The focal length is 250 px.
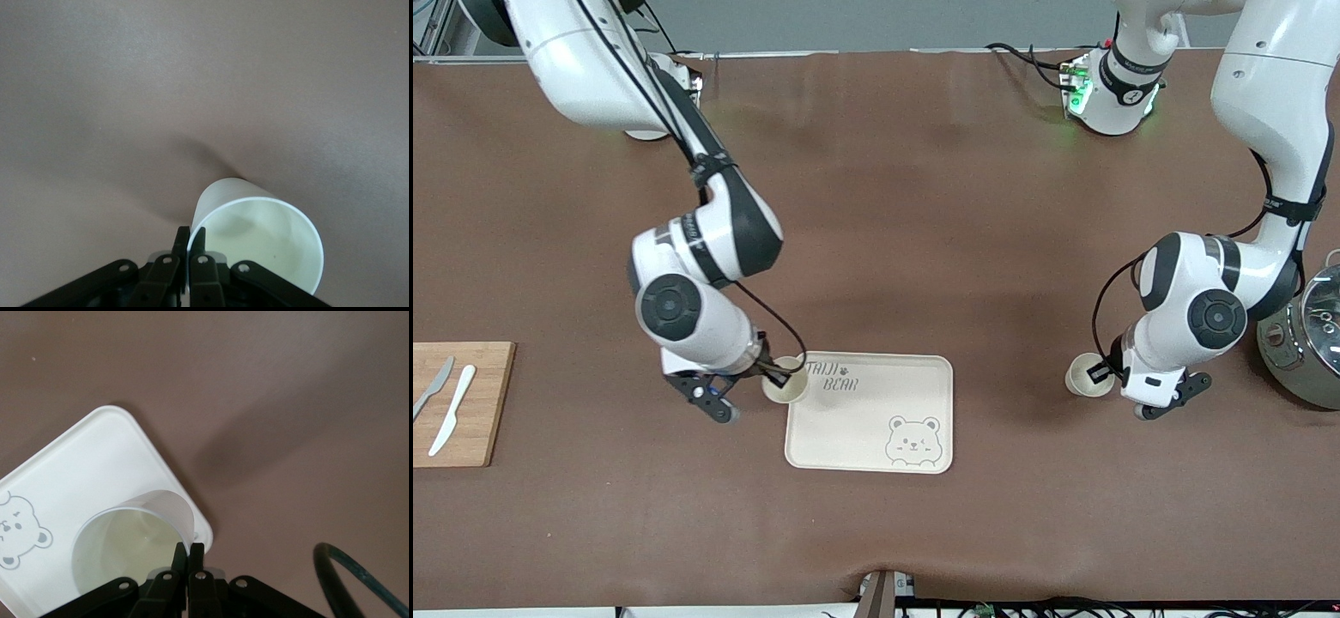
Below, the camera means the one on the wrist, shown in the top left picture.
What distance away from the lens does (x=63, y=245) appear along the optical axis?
0.234m

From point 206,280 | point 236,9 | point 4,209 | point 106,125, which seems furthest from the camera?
point 4,209

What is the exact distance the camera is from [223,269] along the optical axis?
0.117 metres

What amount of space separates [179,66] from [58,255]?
0.211m

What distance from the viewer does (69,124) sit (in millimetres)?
209

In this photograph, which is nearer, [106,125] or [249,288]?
[249,288]

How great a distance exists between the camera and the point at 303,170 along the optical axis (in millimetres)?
209

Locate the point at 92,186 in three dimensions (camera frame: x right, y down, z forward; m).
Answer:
(-0.102, 0.027, 0.220)

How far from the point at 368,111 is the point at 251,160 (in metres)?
0.101

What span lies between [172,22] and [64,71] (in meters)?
0.096

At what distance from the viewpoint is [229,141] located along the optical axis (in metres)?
0.206

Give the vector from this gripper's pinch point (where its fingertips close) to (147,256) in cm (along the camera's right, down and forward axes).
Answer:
(-4.6, 3.2, 6.9)

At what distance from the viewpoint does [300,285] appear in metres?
0.143

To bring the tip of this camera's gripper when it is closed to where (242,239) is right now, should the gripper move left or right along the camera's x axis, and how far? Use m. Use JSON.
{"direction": "right", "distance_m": 0.040}

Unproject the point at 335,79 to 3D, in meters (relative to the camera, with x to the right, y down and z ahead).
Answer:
(0.101, -0.060, 0.192)

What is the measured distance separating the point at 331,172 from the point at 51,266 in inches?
10.87

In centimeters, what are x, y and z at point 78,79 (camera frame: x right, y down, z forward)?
(-10.4, -6.2, 20.0)

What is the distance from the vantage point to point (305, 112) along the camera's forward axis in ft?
0.653

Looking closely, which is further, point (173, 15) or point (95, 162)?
point (95, 162)

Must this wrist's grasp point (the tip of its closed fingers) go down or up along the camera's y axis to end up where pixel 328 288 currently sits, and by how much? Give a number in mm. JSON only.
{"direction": "down", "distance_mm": 64}

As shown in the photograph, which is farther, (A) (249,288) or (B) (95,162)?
(B) (95,162)

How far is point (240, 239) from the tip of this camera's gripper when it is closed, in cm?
5.5

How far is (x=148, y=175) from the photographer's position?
0.707 feet

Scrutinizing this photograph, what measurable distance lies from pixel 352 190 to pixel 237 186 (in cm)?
11.3

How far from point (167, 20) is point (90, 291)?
0.182 meters

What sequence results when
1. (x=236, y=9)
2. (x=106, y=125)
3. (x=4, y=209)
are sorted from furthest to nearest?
(x=4, y=209) → (x=106, y=125) → (x=236, y=9)

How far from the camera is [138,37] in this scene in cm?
19.2
